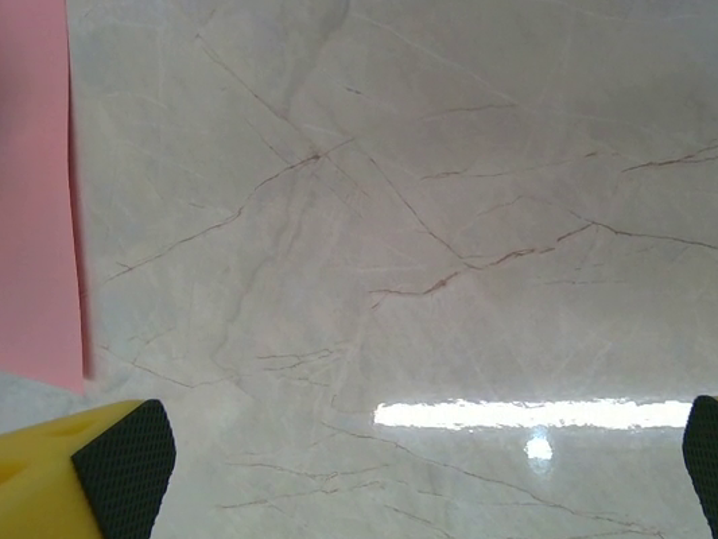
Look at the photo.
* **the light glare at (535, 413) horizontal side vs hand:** Right.
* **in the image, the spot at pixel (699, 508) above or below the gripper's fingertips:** Below.
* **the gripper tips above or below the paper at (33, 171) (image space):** Below.
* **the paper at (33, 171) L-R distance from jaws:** 0.16 m left.
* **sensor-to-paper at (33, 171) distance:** 0.21 m.
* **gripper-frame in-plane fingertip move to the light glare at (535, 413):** 0.03 m right and 0.04 m down.
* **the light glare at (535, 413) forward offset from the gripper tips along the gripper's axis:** 0.04 m.
